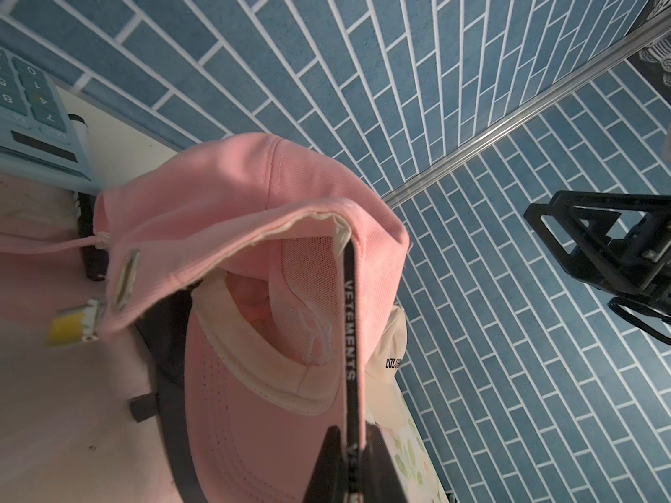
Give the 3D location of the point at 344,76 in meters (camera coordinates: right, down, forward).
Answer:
(0.014, -0.248, 0.446)

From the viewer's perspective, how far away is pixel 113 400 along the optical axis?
188 mm

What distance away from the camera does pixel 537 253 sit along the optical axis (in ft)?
2.240

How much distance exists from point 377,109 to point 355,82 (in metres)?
0.086

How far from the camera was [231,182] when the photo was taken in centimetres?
15.0

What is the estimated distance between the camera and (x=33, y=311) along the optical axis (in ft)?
0.587

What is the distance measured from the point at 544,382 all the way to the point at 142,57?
2.982 ft

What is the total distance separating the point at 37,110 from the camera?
0.240 m

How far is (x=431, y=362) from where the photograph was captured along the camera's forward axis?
0.745 meters

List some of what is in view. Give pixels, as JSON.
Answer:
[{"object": "small metal buckle", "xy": [126, 279]}, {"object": "narrow black band", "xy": [351, 326]}]

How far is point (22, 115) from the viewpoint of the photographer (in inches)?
8.85

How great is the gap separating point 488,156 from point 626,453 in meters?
0.717

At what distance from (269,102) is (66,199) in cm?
28.2

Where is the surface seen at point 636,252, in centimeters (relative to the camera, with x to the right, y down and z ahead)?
(19.0, 0.1, 16.7)

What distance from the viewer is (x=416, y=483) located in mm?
526

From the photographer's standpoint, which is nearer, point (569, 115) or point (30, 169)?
point (30, 169)

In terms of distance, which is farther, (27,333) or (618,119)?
(618,119)

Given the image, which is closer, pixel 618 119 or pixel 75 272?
pixel 75 272
